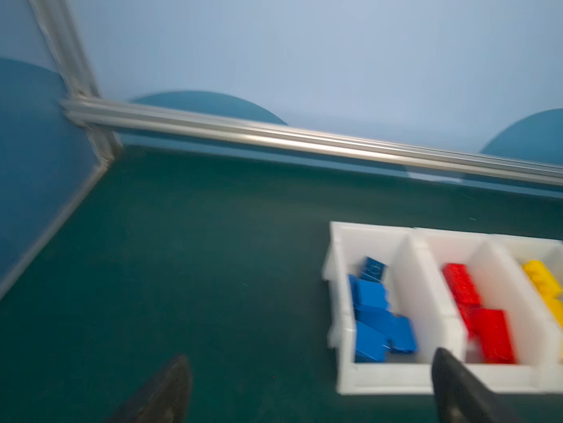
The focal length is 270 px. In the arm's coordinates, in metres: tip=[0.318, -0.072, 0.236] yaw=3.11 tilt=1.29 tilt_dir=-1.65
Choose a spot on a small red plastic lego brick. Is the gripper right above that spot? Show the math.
Small red plastic lego brick: pixel (489, 320)
Where the gripper would land: below the picture
Error right in the picture ≈ 0.260 m
Error up in the picture ≈ 0.110 m
Picture right, in the arm's axes = (cos(yaw), sin(yaw)) = (cos(3.11), sin(3.11)) = (-1.000, 0.032)
Picture up, in the arm's axes = (-sin(yaw), cos(yaw)) = (-0.032, -1.000)
Move = error right × picture right + error up × picture up = 0.260 × (-1.000, 0.032) + 0.110 × (-0.032, -1.000) = (-0.264, -0.102) m
Goal = tip + move = (0.318, -0.072) + (-0.264, -0.102) = (0.054, -0.174) m
Distance to move = √((-0.264)² + (-0.102)²) = 0.283 m
Lined up (within 0.02 m)? 0.283 ≥ 0.02, so no
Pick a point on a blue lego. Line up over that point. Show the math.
Blue lego: pixel (373, 270)
Where the gripper would land: below the picture
Error right in the picture ≈ 0.125 m
Error up in the picture ≈ 0.174 m
Picture right, in the arm's axes = (cos(yaw), sin(yaw)) = (cos(3.11), sin(3.11)) = (-1.000, 0.032)
Picture up, in the arm's axes = (-sin(yaw), cos(yaw)) = (-0.032, -1.000)
Move = error right × picture right + error up × picture up = 0.125 × (-1.000, 0.032) + 0.174 × (-0.032, -1.000) = (-0.131, -0.170) m
Goal = tip + move = (0.318, -0.072) + (-0.131, -0.170) = (0.187, -0.242) m
Distance to move = √((-0.131)² + (-0.170)²) = 0.215 m
Lined up already (within 0.02 m)? 0.215 ≥ 0.02, so no
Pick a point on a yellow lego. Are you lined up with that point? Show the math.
Yellow lego: pixel (548, 287)
Where the gripper would land: below the picture
Error right in the picture ≈ 0.351 m
Error up in the picture ≈ 0.148 m
Picture right, in the arm's axes = (cos(yaw), sin(yaw)) = (cos(3.11), sin(3.11)) = (-1.000, 0.032)
Picture up, in the arm's axes = (-sin(yaw), cos(yaw)) = (-0.032, -1.000)
Move = error right × picture right + error up × picture up = 0.351 × (-1.000, 0.032) + 0.148 × (-0.032, -1.000) = (-0.356, -0.137) m
Goal = tip + move = (0.318, -0.072) + (-0.356, -0.137) = (-0.038, -0.209) m
Distance to move = √((-0.356)² + (-0.137)²) = 0.381 m
Lined up (within 0.02 m)? 0.381 ≥ 0.02, so no
